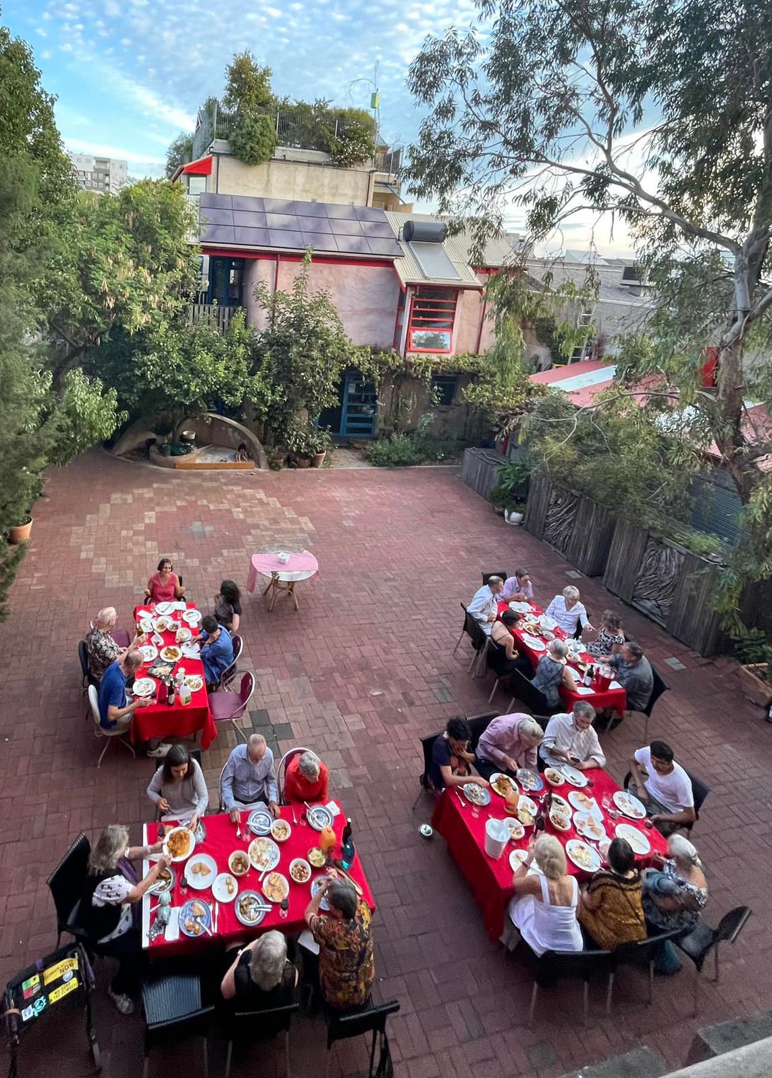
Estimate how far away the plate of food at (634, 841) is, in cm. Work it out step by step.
Opposite edges: (617, 824), (649, 854)
Real size ≈ 35.7 cm
Size in the image = √((649 - 617)² + (854 - 824)²) = 44 px
Focal length ≈ 640 px
Distance = focal length × real size / size in the image = 640 × 35.7 / 44 = 519.3 cm
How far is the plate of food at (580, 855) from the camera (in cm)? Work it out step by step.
Opposite edges: (565, 844), (600, 867)
Real size ≈ 32.9 cm
Size in the image = √((600 - 565)² + (867 - 844)²) = 42 px
Distance = focal length × real size / size in the image = 640 × 32.9 / 42 = 501.3 cm
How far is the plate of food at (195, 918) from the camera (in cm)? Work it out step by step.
Opposite edges: (195, 898), (195, 938)
Real size ≈ 26.1 cm
Size in the image = 938 - 898 = 40 px
Distance = focal length × real size / size in the image = 640 × 26.1 / 40 = 417.6 cm
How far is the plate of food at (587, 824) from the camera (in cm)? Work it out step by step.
Opposite edges: (572, 817), (606, 837)
Real size ≈ 32.1 cm
Size in the image = √((606 - 572)² + (837 - 817)²) = 39 px
Distance = focal length × real size / size in the image = 640 × 32.1 / 39 = 526.8 cm
